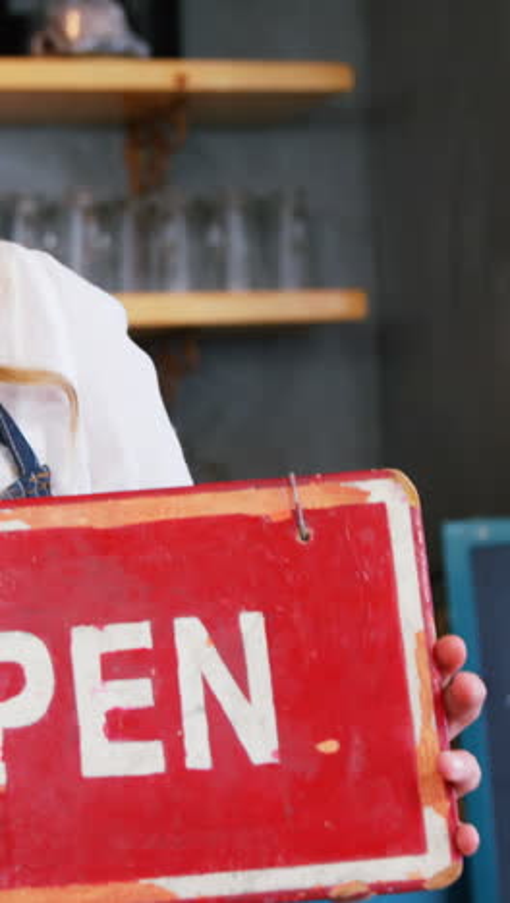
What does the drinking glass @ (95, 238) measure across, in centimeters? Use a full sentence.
The drinking glass @ (95, 238) is approximately 7cm in width.

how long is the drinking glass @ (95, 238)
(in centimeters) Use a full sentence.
Physically, the drinking glass @ (95, 238) is about 13cm in length.

